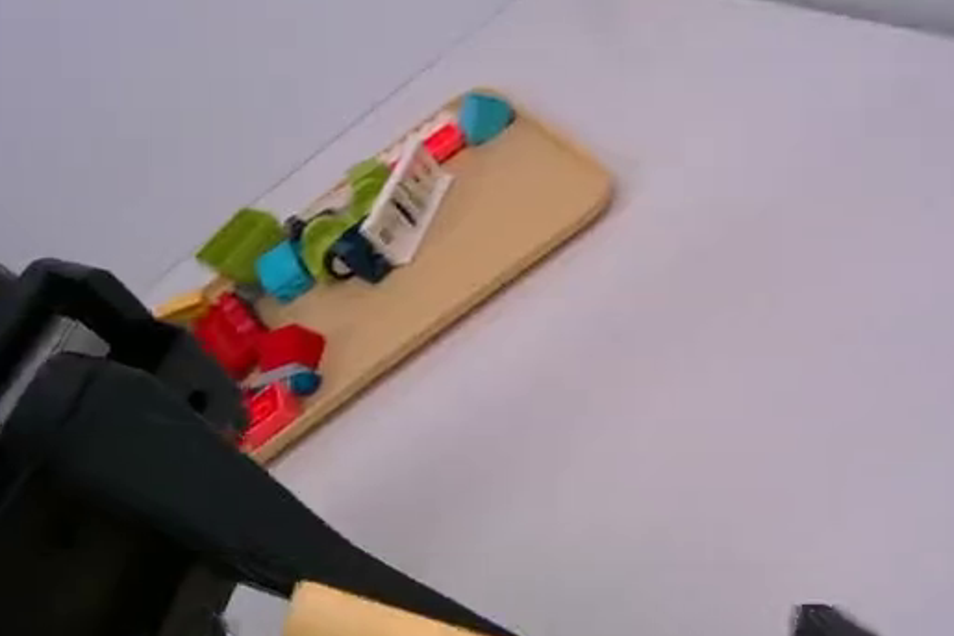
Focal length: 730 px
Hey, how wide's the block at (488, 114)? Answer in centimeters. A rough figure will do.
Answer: About 4 centimeters
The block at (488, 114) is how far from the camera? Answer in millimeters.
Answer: About 578 millimeters
